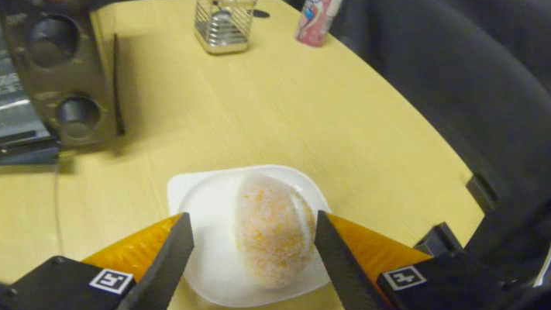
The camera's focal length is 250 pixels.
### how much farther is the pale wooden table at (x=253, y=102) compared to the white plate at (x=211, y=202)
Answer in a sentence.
Seen from the camera, the pale wooden table at (x=253, y=102) lies further off than the white plate at (x=211, y=202) by about 10.9cm.

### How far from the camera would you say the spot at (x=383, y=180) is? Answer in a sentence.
The spot at (x=383, y=180) appears at a camera distance of 29.8cm.

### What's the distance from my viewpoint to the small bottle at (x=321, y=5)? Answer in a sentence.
The estimated depth of the small bottle at (x=321, y=5) from the camera is 38.6cm.

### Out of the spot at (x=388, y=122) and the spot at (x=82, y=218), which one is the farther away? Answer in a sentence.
Between the spot at (x=388, y=122) and the spot at (x=82, y=218), the more distant from the lens is the spot at (x=388, y=122).

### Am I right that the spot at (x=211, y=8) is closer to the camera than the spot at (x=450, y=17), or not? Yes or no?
yes

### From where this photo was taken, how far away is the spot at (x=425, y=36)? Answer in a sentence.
The estimated depth of the spot at (x=425, y=36) from the camera is 59.4cm.

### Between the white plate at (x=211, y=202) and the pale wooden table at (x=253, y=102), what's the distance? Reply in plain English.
Straight-line distance, the white plate at (x=211, y=202) to the pale wooden table at (x=253, y=102): 16.8cm.

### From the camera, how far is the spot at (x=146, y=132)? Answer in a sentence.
The spot at (x=146, y=132) has a depth from the camera of 24.0cm.

